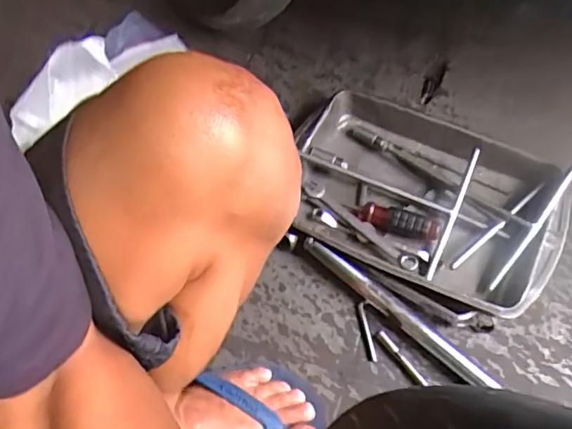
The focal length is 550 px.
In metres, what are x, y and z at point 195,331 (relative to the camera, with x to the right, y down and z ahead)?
(-0.057, 0.074, 0.348)

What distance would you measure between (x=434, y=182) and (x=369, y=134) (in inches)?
4.73

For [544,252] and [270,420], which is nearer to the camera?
[270,420]

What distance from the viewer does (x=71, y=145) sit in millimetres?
300

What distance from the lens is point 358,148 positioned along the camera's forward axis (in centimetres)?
80.9

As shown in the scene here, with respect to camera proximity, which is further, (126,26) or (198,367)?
(126,26)

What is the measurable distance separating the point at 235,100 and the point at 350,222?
0.473 m

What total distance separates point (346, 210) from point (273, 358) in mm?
219

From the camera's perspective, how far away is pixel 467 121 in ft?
2.689

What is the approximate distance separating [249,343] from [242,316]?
3.6 centimetres

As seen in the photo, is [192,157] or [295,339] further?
[295,339]

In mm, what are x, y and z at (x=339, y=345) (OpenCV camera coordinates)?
(65, 159, 669)

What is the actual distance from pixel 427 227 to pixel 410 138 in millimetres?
171

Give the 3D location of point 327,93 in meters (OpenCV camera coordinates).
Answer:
(0.065, -0.190, 0.867)

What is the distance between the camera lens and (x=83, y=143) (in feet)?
0.963

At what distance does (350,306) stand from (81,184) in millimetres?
458

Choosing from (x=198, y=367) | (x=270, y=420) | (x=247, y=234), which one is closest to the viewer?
(x=247, y=234)

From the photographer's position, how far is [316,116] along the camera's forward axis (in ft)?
2.774

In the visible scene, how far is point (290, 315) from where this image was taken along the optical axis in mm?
692

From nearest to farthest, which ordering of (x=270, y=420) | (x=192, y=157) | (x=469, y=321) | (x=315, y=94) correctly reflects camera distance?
(x=192, y=157) < (x=270, y=420) < (x=469, y=321) < (x=315, y=94)

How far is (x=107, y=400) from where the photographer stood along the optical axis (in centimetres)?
27.7

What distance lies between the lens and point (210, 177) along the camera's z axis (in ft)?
0.905

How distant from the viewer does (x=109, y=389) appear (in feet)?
0.937
